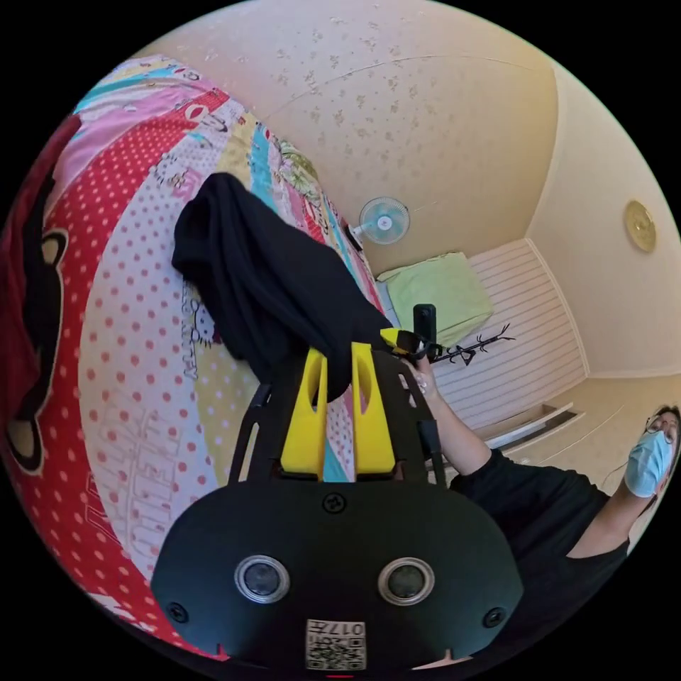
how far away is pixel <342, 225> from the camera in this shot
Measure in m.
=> 1.181
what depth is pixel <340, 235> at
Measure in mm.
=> 1008
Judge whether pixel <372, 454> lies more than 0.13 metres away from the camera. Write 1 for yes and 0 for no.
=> 0
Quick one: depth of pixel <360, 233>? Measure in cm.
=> 126.4
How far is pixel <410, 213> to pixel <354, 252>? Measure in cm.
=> 71.0
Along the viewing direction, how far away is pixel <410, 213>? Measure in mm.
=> 1340
